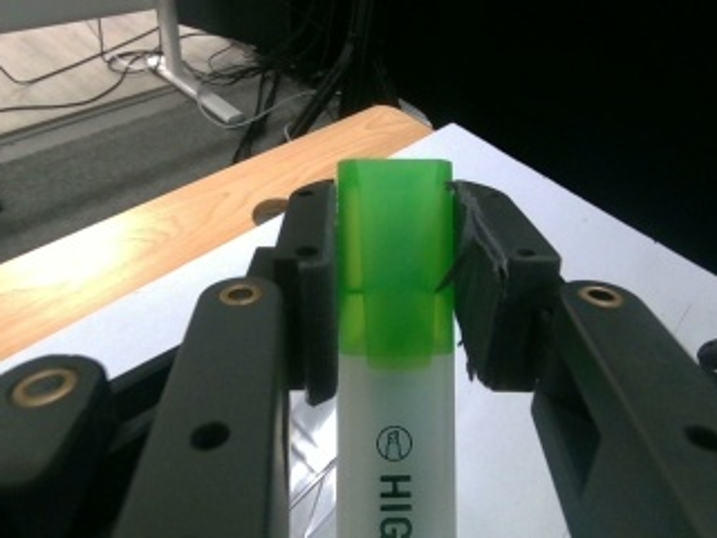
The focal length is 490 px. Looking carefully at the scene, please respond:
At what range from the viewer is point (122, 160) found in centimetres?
146.4

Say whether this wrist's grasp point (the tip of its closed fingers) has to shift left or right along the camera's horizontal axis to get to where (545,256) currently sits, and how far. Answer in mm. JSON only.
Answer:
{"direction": "right", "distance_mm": 27}

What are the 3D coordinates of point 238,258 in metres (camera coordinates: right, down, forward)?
(-0.092, -0.008, 0.375)

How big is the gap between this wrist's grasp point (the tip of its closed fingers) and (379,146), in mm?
463

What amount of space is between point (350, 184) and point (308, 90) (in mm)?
1924

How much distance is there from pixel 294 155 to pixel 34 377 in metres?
0.473

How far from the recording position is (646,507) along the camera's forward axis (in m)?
0.052

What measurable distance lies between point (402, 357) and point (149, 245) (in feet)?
1.146

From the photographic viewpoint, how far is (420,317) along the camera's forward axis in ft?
0.342

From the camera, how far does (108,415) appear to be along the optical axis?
64 mm

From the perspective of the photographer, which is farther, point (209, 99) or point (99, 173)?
point (209, 99)

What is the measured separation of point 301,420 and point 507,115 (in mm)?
1112

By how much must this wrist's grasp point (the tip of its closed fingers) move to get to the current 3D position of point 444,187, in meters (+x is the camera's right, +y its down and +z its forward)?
(0.014, -0.014, 0.001)

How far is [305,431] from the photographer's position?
29.1cm

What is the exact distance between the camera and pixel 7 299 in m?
0.345

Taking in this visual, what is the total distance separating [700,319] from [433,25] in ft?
3.602

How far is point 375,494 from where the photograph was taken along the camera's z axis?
0.102 metres

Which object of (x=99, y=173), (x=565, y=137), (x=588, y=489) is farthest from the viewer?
(x=99, y=173)

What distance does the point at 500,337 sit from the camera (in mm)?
87

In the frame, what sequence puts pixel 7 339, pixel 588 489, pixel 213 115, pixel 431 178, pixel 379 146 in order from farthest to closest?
pixel 213 115 → pixel 379 146 → pixel 7 339 → pixel 431 178 → pixel 588 489

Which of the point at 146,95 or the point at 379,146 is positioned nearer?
the point at 379,146

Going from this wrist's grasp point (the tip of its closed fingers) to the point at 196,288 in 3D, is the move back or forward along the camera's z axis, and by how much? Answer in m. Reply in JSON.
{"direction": "forward", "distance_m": 0.244}

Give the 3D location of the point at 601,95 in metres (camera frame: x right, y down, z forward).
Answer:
(0.523, -0.373, 1.036)

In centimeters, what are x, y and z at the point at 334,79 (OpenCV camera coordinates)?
(-6.8, -55.3, 141.9)

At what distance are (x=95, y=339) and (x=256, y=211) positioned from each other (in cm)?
18.3

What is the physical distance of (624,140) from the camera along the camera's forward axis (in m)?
1.040
